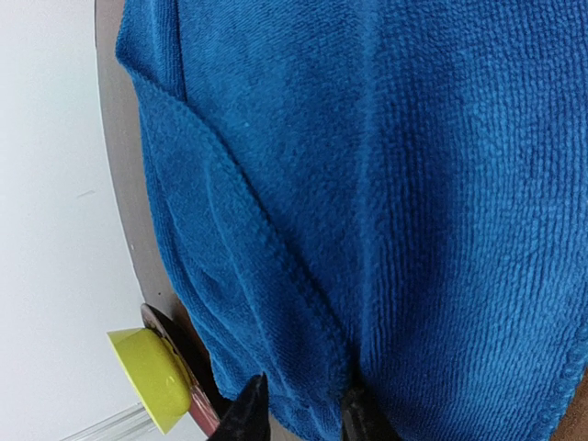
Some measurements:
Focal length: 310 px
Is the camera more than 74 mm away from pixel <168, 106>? Yes.
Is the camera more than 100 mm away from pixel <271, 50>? No.
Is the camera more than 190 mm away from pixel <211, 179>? No.
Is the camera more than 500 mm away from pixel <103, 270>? No.
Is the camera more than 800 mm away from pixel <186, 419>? No.
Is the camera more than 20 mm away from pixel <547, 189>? Yes.
